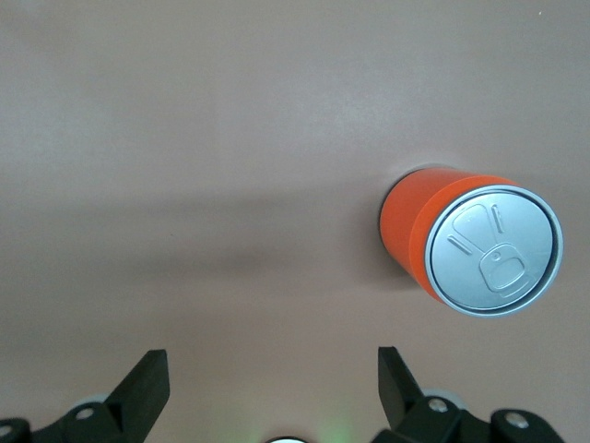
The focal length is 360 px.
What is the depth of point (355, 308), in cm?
65.0
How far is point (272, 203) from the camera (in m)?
0.606
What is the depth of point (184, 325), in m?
0.655
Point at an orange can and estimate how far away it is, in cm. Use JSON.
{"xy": [477, 239], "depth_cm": 42.1}
